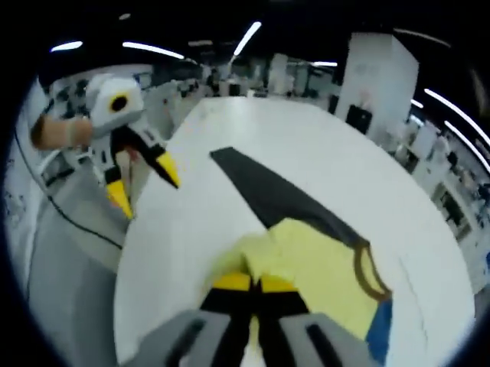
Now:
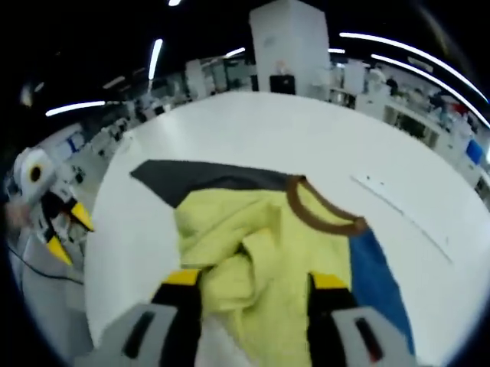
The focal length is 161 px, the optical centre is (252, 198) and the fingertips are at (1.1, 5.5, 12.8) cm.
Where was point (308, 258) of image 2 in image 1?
[350, 307]
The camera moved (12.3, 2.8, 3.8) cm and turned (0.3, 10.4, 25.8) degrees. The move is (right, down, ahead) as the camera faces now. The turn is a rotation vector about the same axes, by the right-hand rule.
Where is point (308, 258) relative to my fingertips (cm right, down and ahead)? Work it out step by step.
In image 1: (350, 307)
Lens distortion: too large to triangulate
Estimated depth ~ 17.1 cm
Right of the camera ~ 6.5 cm
Down from the camera ~ 7.1 cm
Offset = (right, down, depth) - fingertips = (6.5, 7.1, 17.1) - (1.1, 5.5, 12.8) = (5.4, 1.6, 4.3) cm
Between the fingers? no
